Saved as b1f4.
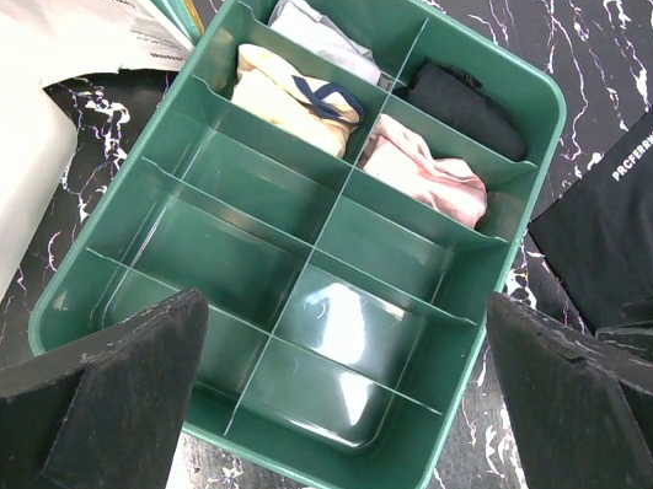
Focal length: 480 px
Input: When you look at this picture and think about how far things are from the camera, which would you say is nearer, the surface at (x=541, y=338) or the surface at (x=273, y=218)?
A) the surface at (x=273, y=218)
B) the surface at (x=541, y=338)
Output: B)
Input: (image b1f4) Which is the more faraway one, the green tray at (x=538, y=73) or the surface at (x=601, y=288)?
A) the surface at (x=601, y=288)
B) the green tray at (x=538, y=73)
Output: A)
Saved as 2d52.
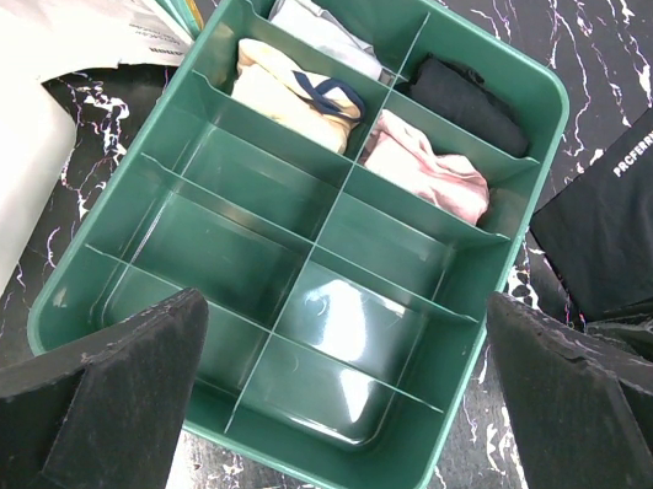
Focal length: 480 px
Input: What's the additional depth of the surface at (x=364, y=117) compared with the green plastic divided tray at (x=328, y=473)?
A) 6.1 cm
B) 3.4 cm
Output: A)
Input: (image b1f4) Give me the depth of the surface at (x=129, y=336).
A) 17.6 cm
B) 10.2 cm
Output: B)
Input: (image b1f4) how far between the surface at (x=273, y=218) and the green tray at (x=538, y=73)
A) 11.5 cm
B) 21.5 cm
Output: B)
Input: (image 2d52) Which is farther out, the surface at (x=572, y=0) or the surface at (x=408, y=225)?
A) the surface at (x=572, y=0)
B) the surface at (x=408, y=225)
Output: A)
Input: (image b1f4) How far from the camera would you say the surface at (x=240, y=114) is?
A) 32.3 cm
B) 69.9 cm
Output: A)
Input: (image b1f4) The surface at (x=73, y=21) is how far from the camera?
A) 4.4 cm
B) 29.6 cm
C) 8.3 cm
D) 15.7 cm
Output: B)
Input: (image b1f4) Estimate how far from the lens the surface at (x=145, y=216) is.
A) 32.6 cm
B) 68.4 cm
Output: A)
